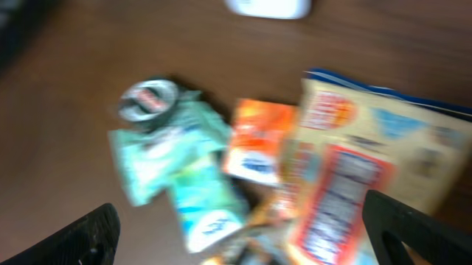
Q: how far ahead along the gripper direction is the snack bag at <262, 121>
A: About 12.9 centimeters
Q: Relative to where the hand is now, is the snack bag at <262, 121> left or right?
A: Right
